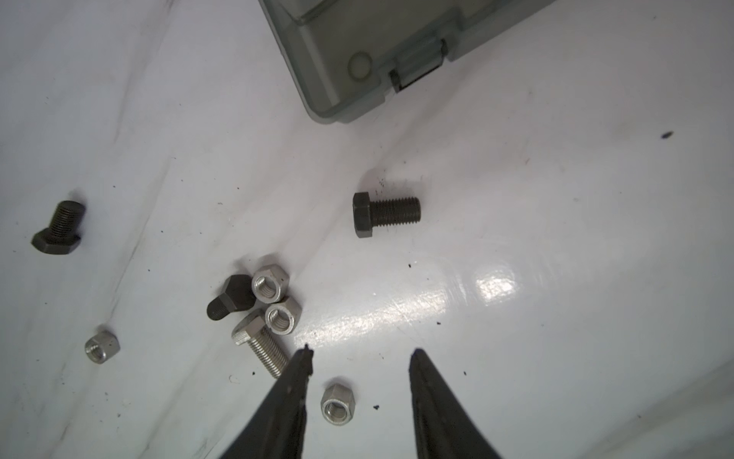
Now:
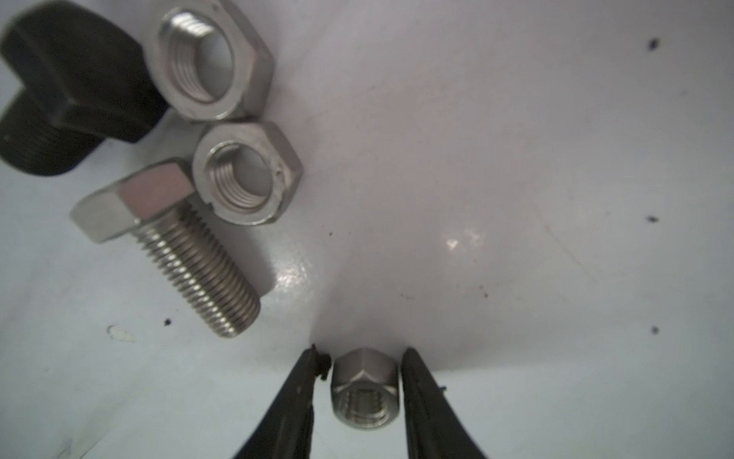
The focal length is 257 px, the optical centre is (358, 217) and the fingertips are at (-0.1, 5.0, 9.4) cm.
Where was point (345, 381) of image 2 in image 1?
[327, 399]
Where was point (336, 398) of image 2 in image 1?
[322, 407]
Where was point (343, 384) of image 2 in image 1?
[326, 400]
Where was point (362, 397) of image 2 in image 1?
[335, 408]
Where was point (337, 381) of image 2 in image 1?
[324, 399]
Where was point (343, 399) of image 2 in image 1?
[328, 409]
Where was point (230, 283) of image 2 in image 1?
[278, 355]
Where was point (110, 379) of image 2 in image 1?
[228, 402]
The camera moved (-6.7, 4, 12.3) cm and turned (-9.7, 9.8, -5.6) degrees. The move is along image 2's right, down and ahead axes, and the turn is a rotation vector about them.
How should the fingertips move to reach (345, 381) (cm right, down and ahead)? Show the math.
In image 1: (327, 399)
Lens distortion: small
Corrected for the turn = (327, 399) rotated by (9.7, -9.8, 5.6) degrees = (271, 340)
Disparity in x = 271 − 345 = -74 px
Pixels from centre = 271 − 358 = -87 px
Depth = (focal length × move right − pixels from centre × move ahead) / disparity = (257 × (-6.7) − (-87) × 12.3) / (-74) = (-1721.9 − (-1070.1)) / (-74) = -651.8 / (-74) = 8.8 cm
Right of the camera ≈ -0.4 cm
Down from the camera ≈ 5.2 cm
From the fingertips = (right, down, depth) − fingertips = (-0.4, 5.2, 8.8) − (-0.1, 5.0, 9.4) = (-0.3, 0.2, -0.6) cm
Between the fingers? yes
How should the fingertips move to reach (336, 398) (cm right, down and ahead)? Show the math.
In image 1: (322, 407)
Lens distortion: small
Corrected for the turn = (322, 407) rotated by (9.7, -9.8, 5.6) degrees = (266, 347)
Disparity in x = 266 − 336 = -70 px
Pixels from centre = 266 − 358 = -92 px
Depth = (focal length × move right − pixels from centre × move ahead) / disparity = (257 × (-6.7) − (-92) × 12.3) / (-70) = (-1721.9 − (-1131.6)) / (-70) = -590.3 / (-70) = 8.4 cm
Right of the camera ≈ -0.7 cm
Down from the camera ≈ 5.6 cm
From the fingertips = (right, down, depth) − fingertips = (-0.7, 5.6, 8.4) − (-0.1, 5.0, 9.4) = (-0.6, 0.6, -1.0) cm
Between the fingers? yes
